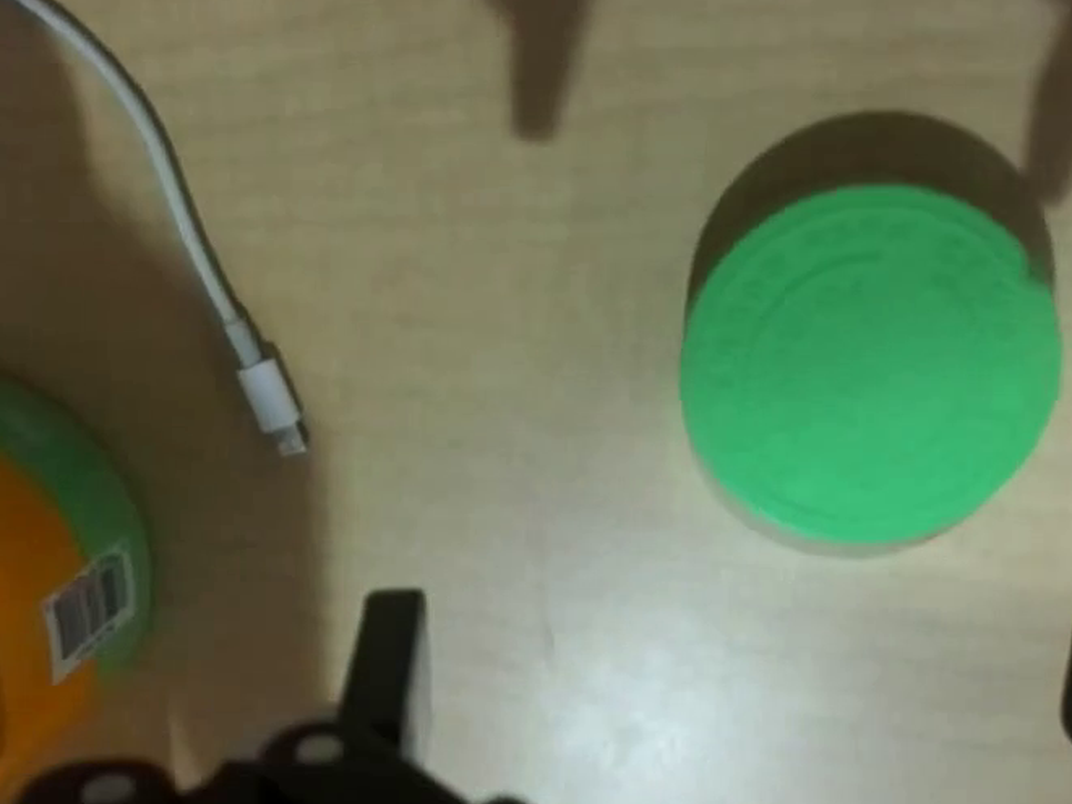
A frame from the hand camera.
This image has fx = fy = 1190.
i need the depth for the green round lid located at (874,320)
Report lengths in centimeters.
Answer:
around 22.2 centimeters
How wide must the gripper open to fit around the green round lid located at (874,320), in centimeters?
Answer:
around 6.9 centimeters
